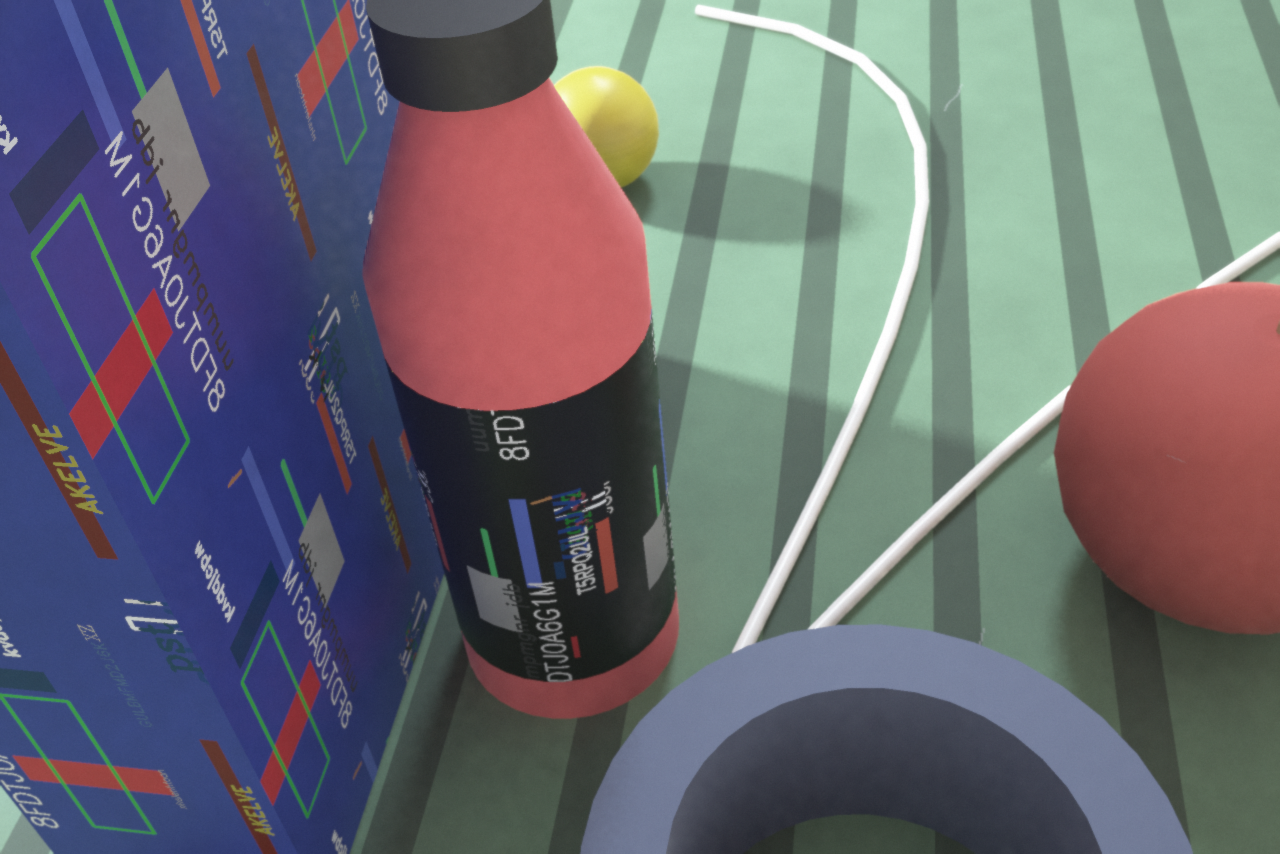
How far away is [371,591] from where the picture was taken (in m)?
0.29

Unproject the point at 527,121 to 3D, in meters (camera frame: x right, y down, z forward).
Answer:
(-0.019, -0.051, 0.220)

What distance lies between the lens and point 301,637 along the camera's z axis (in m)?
0.26

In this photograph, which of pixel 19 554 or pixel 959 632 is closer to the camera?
pixel 19 554

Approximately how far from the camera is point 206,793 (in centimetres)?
25.0

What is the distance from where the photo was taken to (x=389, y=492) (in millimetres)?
302

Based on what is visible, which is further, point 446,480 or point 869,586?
point 869,586

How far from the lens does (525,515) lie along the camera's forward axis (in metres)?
0.26

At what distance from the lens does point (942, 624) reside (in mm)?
323

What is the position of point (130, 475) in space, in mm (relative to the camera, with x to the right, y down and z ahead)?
(-75, 7, 194)

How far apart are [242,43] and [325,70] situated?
0.113ft

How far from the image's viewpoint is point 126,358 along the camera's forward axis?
19.1 centimetres

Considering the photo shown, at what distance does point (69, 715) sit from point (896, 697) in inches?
6.08

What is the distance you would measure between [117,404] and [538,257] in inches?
2.90

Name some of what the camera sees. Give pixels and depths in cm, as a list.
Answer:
- bottle [522,359]: 23.4 cm

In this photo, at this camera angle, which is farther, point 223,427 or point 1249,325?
point 1249,325

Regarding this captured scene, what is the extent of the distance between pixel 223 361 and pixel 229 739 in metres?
0.07

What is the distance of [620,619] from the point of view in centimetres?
29.2
